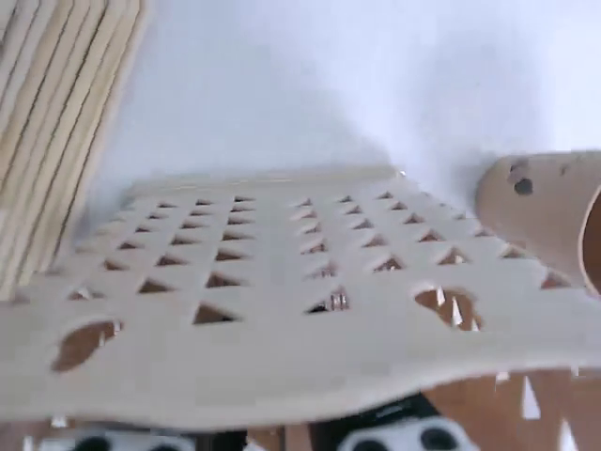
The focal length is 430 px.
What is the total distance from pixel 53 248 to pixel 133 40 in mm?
99

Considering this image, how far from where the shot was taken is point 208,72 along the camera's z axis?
18.9 cm

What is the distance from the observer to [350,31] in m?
0.189

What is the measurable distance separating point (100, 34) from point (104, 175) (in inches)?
2.33

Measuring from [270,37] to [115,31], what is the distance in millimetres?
64

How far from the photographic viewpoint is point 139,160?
0.196m

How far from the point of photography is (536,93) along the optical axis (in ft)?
0.679

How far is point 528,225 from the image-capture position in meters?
0.175

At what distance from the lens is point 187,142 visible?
0.196m

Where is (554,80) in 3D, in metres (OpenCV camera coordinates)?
(0.127, -0.068, 0.206)

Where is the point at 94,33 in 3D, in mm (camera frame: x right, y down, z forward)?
(-79, -76, 172)

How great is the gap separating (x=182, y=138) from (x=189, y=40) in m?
0.042

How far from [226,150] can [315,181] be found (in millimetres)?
44

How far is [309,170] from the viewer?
20.5 centimetres

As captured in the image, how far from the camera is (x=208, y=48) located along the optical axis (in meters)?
0.186

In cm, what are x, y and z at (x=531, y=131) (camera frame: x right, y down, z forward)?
(11.8, -4.5, 21.2)

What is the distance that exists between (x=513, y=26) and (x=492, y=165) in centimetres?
6.4

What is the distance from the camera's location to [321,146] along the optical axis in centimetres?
20.2
